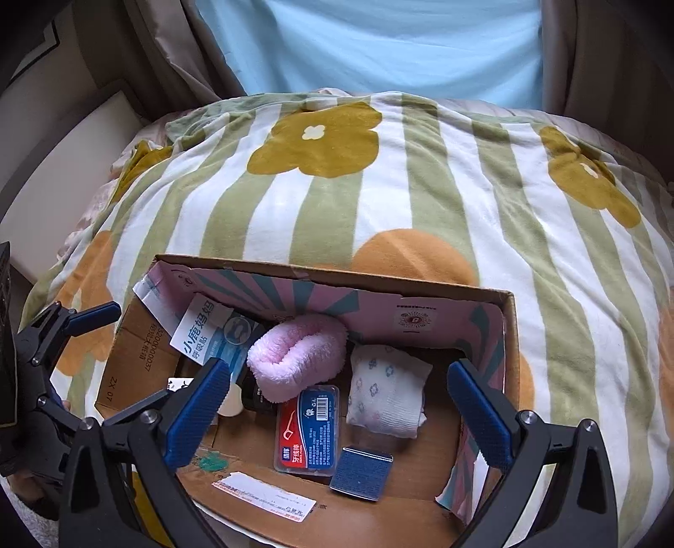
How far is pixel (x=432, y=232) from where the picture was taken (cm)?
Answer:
approximately 27.4 centimeters
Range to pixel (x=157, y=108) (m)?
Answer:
approximately 0.644 meters
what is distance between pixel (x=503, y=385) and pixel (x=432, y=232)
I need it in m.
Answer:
approximately 0.199 meters
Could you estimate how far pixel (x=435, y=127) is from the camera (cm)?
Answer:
approximately 39.5 centimeters
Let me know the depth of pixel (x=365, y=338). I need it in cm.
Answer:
approximately 21.3 centimeters
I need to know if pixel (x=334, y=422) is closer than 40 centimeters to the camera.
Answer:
yes
